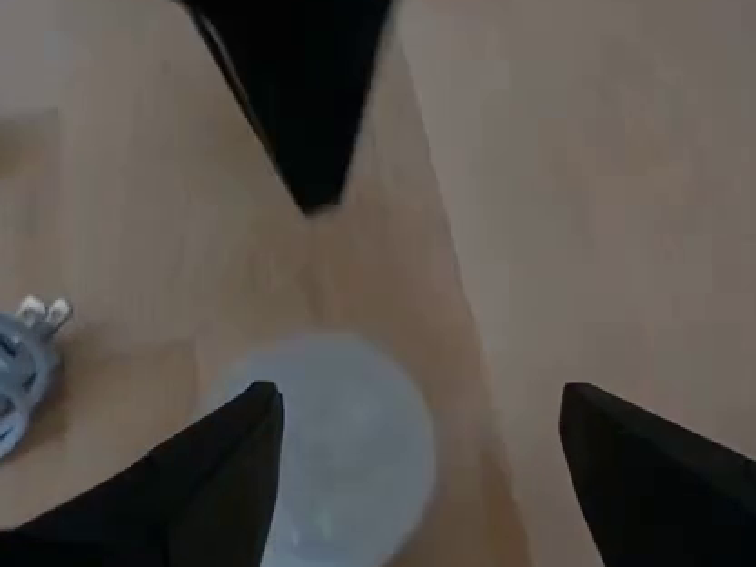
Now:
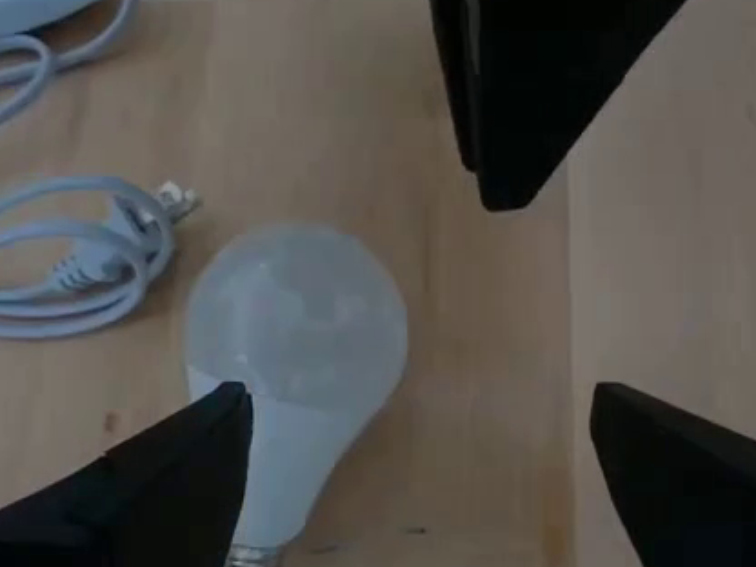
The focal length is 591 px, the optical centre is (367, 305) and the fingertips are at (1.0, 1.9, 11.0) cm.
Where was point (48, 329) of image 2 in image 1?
out of view
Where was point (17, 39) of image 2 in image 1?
out of view
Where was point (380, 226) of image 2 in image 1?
[263, 294]
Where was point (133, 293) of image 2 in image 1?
[17, 424]
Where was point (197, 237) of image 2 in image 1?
[76, 347]
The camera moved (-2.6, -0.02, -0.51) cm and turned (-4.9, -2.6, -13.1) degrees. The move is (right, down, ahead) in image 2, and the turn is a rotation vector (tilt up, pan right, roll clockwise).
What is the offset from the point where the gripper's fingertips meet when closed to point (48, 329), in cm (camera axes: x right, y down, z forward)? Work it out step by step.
Same point in image 1: out of view, so can't triangulate
Estimated depth ~ 19.1 cm
Right of the camera = (x - centre x) * depth / focal length = (48 - 367) * 19.1 / 591 = -10.3 cm
Down from the camera = (y - centre y) * depth / focal length = (329 - 305) * 19.1 / 591 = 0.8 cm
Offset = (right, down, depth) - fingertips = (-10.3, 0.8, 19.1) - (1.0, 1.9, 11.0) = (-11.3, -1.1, 8.1) cm
Between the fingers? no
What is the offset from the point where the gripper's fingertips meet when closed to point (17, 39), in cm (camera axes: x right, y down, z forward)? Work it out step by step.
Same point in image 1: out of view, so can't triangulate
Estimated depth ~ 21.2 cm
Right of the camera ~ -12.8 cm
Down from the camera ~ -9.7 cm
Offset = (right, down, depth) - fingertips = (-12.8, -9.7, 21.2) - (1.0, 1.9, 11.0) = (-13.8, -11.6, 10.2) cm
Between the fingers? no
